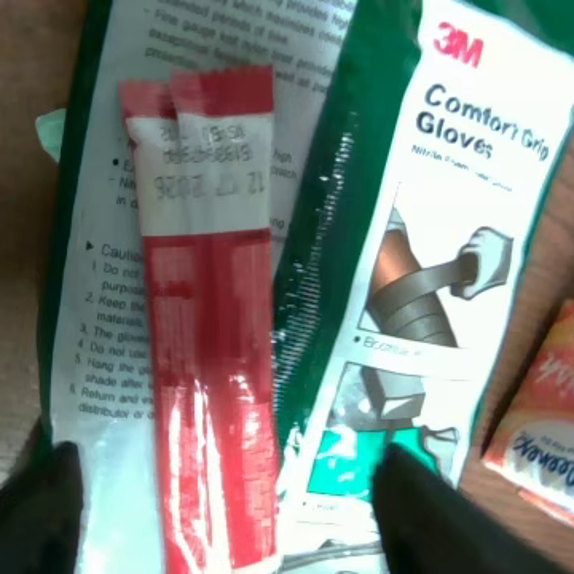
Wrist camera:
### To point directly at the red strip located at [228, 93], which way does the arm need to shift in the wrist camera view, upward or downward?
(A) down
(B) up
B

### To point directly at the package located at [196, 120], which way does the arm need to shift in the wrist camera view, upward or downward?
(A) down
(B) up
B

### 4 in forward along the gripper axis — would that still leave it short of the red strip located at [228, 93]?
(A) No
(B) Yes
A

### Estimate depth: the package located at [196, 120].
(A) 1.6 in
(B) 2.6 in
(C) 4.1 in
C

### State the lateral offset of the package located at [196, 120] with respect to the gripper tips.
Left by 0.2 in

